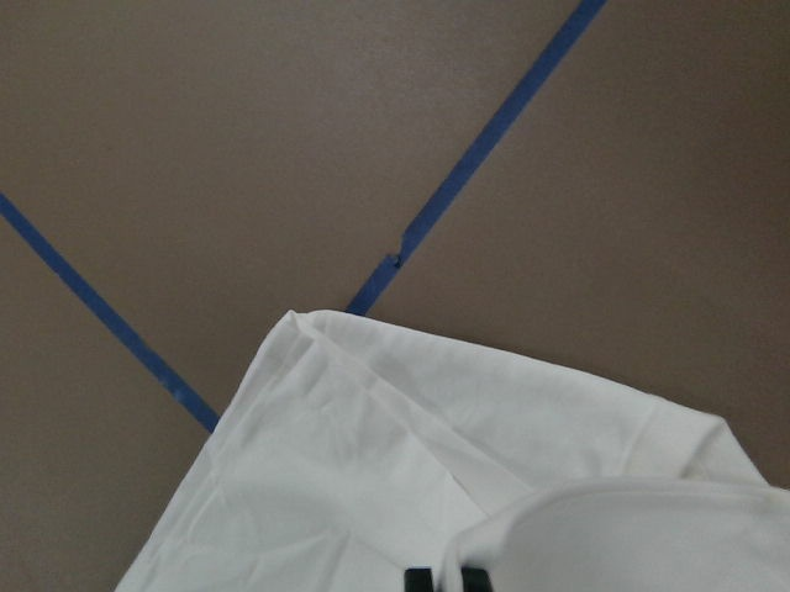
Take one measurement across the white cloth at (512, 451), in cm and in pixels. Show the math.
Actual size ≈ 25.0 cm
Edges: (201, 451), (742, 451)
Size in the image = 742 - 201 = 541 px
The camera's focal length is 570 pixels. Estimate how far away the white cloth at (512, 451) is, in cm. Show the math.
Depth = focal length * actual size / size in the image = 570 * 25.0 / 541 = 26.3 cm
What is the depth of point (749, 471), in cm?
22.6
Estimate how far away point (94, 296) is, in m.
0.333
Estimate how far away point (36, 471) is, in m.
0.329
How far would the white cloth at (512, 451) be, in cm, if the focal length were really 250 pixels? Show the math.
Depth = focal length * actual size / size in the image = 250 * 25.0 / 541 = 11.6 cm
